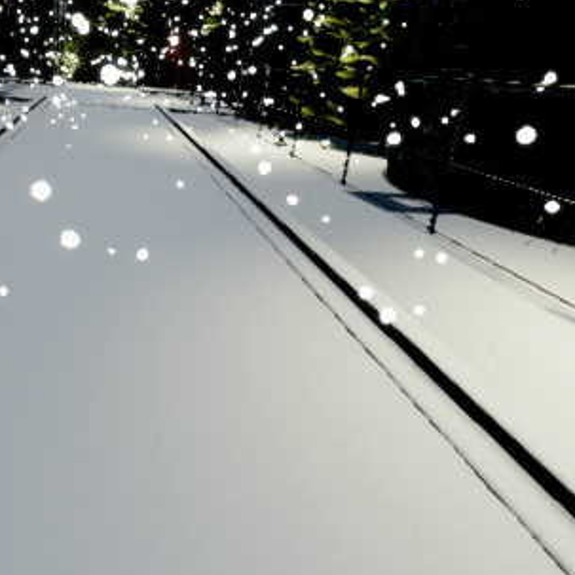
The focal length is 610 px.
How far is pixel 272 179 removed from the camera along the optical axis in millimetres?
19512

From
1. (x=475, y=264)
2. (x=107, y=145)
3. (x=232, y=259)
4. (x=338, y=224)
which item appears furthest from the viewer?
(x=107, y=145)

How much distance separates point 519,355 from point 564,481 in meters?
3.28

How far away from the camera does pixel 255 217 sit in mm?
13434

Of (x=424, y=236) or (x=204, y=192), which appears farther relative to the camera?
(x=204, y=192)

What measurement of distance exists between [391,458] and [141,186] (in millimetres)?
11689

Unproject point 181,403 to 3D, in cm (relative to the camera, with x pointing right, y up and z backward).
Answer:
(-106, -114, -582)

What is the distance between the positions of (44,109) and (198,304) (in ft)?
95.3

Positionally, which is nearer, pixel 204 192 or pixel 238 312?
pixel 238 312

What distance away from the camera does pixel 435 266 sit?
1168cm

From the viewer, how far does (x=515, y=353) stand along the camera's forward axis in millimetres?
8443

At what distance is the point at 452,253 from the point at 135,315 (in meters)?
7.03

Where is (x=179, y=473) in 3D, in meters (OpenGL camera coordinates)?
(-0.89, -1.51, -4.79)

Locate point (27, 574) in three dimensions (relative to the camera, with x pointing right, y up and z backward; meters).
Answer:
(-1.64, -1.82, -3.54)

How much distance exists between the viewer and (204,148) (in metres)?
21.7

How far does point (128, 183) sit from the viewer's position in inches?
618

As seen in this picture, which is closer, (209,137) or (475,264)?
(475,264)

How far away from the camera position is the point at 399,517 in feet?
15.9

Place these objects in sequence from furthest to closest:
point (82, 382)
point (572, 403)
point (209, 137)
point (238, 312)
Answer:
point (209, 137) > point (238, 312) > point (572, 403) > point (82, 382)

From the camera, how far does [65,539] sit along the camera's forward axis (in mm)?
3856

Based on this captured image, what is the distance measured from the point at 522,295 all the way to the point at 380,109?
58.8 feet

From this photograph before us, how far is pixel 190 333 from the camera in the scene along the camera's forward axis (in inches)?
291

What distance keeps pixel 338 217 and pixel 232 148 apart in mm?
11327
